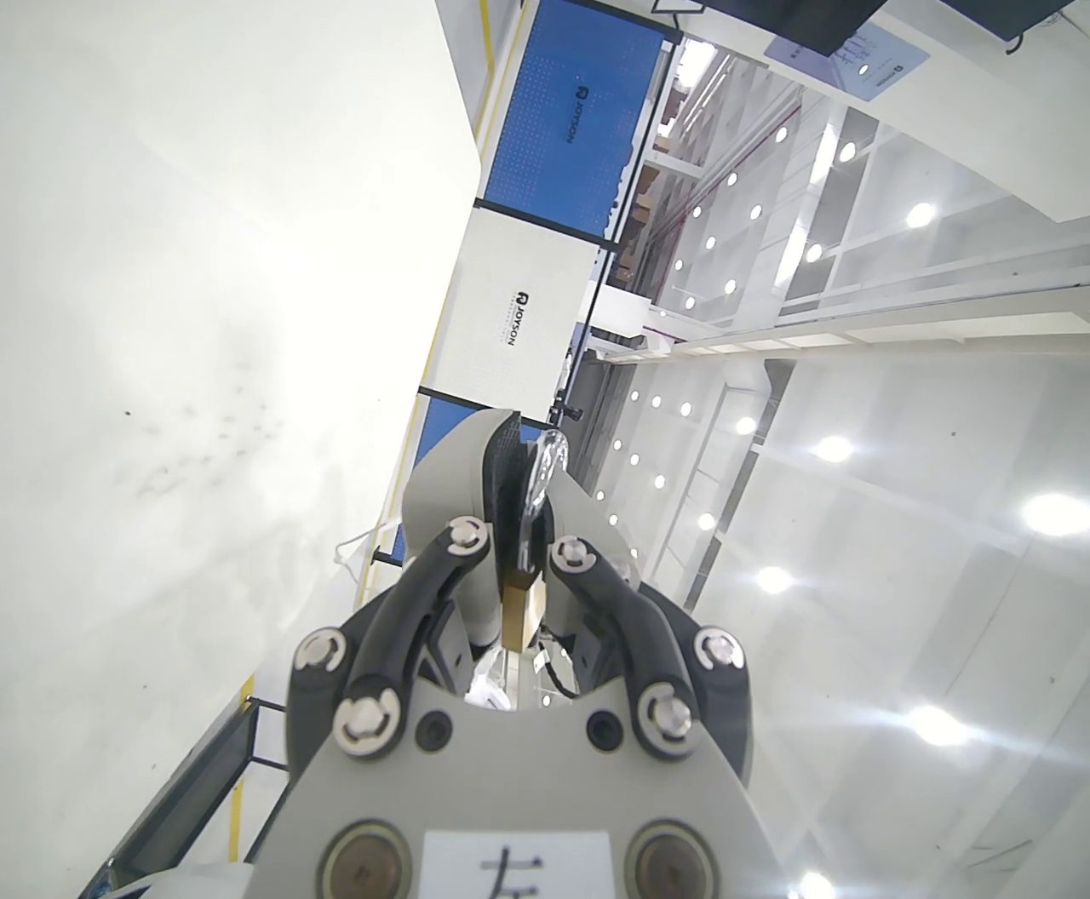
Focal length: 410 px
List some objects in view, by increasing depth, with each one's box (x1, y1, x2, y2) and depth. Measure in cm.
- blue partition panel: [485, 0, 663, 236]; 264.0 cm
- white partition panel: [425, 209, 598, 420]; 304.6 cm
- blue partition panel: [390, 398, 542, 561]; 337.2 cm
- ceiling light: [907, 706, 969, 747]; 355.3 cm
- ceiling light: [906, 203, 936, 228]; 405.7 cm
- ceiling light: [812, 436, 854, 463]; 518.6 cm
- ceiling light: [756, 566, 794, 595]; 554.4 cm

